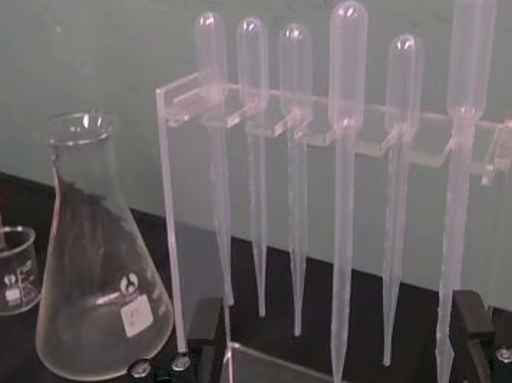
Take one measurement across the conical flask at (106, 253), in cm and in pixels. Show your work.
Real size: about 15.6 cm
Edges: (102, 379), (112, 118)
Apparent size = sqrt((112 - 102)^2 + (379 - 118)^2) = 261 px
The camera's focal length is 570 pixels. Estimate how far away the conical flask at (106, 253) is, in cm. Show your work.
Depth = focal length * real size / apparent size = 570 * 15.6 / 261 = 34.1 cm
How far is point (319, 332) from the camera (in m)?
0.381
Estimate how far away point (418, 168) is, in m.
0.643
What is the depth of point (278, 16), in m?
0.696
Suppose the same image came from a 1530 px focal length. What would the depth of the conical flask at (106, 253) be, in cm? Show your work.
Depth = focal length * real size / apparent size = 1530 * 15.6 / 261 = 91.4 cm
